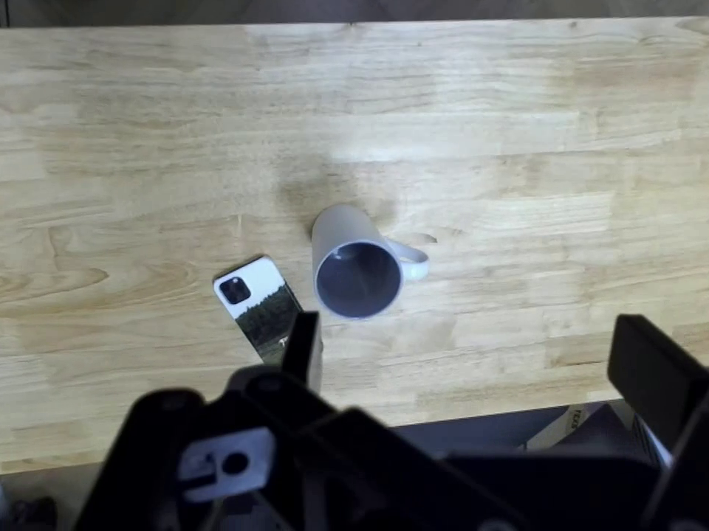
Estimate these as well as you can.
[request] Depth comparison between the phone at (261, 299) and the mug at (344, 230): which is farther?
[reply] the phone
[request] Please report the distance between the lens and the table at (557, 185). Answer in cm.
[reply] approximately 62.9 cm
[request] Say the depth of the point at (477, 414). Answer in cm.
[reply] approximately 76.4 cm
